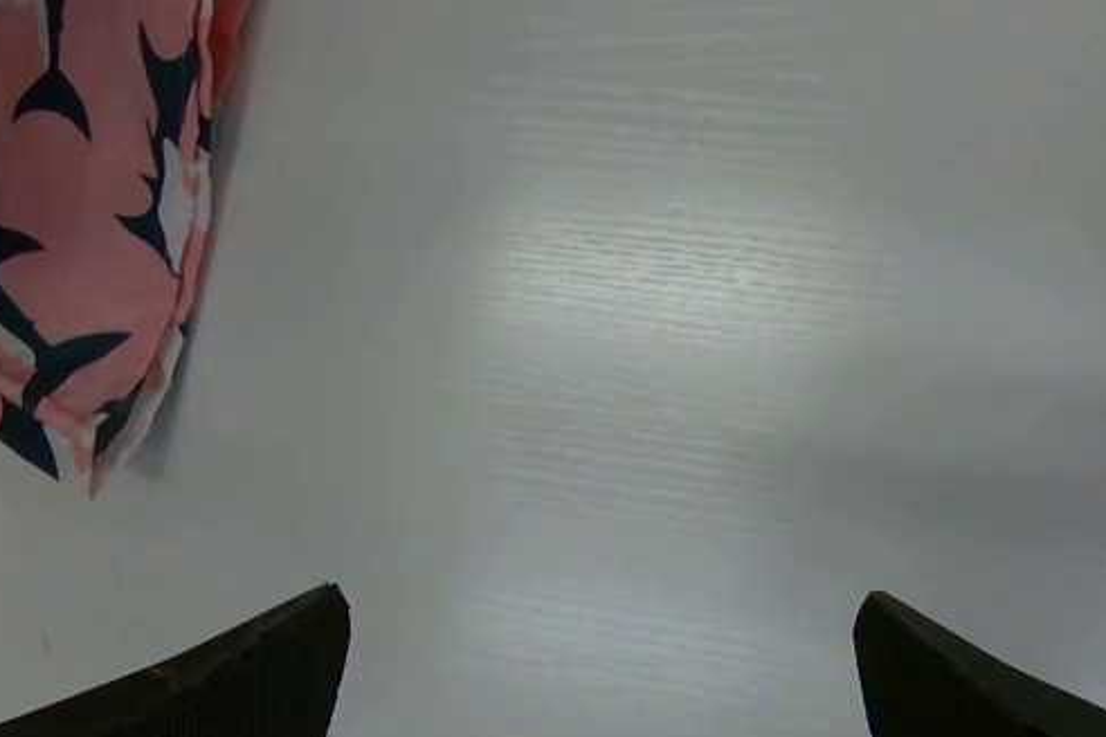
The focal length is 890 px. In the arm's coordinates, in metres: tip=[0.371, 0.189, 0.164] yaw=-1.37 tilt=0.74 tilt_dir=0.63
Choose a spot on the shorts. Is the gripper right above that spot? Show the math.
Shorts: at (61, 210)
Going straight down, the gripper lands at: (783, 467)
Offset right in the picture ≈ -0.297 m
Offset up in the picture ≈ 0.092 m
Picture right, in the arm's axes = (cos(yaw), sin(yaw)) = (cos(-1.37), sin(-1.37)) = (0.199, -0.980)
Picture up, in the arm's axes = (-sin(yaw), cos(yaw)) = (0.980, 0.199)
Move = offset right × picture right + offset up × picture up = -0.297 × (0.199, -0.980) + 0.092 × (0.980, 0.199) = (0.031, 0.309) m
New position = tip + move = (0.371, 0.189) + (0.031, 0.309) = (0.402, 0.498) m
Length of the move = √(0.031² + 0.309²) = 0.311 m
Lined up (within 0.02 m)? 0.311 ≥ 0.02, so no
